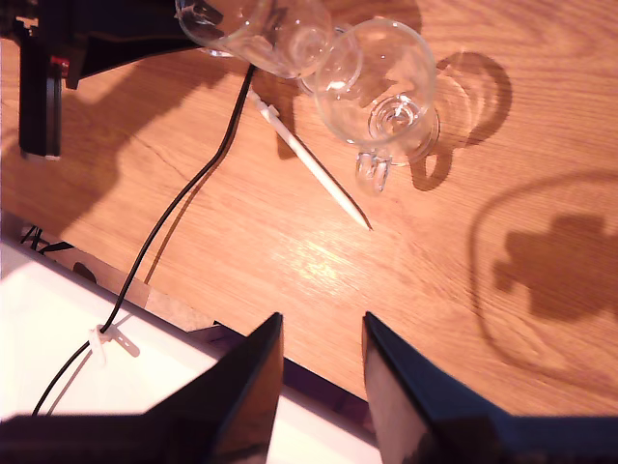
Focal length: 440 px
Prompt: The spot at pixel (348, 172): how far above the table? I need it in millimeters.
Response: It's 0 mm up.

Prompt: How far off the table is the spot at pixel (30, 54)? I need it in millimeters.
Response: Its height is 181 mm.

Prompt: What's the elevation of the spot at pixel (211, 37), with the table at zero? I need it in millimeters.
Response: It's 124 mm up.

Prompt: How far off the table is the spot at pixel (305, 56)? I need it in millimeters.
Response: It's 116 mm up.

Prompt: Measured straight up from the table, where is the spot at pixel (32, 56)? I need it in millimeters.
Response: Its height is 180 mm.

